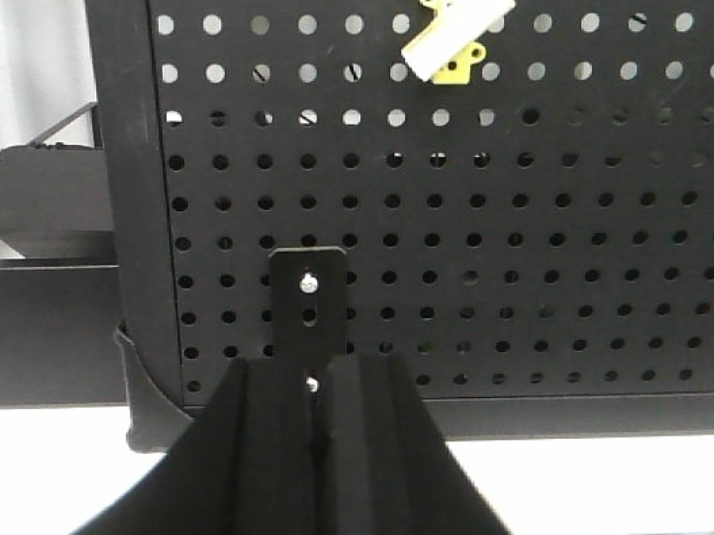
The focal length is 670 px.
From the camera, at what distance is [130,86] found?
221mm

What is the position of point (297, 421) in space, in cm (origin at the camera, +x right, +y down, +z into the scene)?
(-0.8, 2.1, 9.0)

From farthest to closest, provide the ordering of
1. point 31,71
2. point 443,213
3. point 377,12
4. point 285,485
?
1. point 31,71
2. point 443,213
3. point 377,12
4. point 285,485

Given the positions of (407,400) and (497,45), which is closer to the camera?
(407,400)

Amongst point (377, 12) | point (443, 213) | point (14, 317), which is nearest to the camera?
point (377, 12)

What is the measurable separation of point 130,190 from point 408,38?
0.367 feet

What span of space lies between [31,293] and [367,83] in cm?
17.2

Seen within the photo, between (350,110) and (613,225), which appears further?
(613,225)

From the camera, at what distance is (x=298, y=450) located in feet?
0.277

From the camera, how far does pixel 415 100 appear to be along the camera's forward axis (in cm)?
23.3

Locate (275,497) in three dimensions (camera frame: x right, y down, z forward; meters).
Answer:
(-0.009, 0.026, 0.076)

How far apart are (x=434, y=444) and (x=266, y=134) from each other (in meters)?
0.167

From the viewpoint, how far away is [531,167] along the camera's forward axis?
247 millimetres

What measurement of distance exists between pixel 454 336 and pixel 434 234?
45mm

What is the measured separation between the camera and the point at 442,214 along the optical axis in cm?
25.3

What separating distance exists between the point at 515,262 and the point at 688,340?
0.086 metres

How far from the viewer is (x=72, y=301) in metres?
0.287

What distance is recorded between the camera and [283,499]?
0.076 metres

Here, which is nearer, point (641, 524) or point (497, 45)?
point (497, 45)

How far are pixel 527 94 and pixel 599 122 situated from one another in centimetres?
2.9

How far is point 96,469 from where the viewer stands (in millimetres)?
281

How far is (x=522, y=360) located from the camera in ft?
0.929

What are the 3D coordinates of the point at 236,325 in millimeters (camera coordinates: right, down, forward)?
(-48, 23, 265)
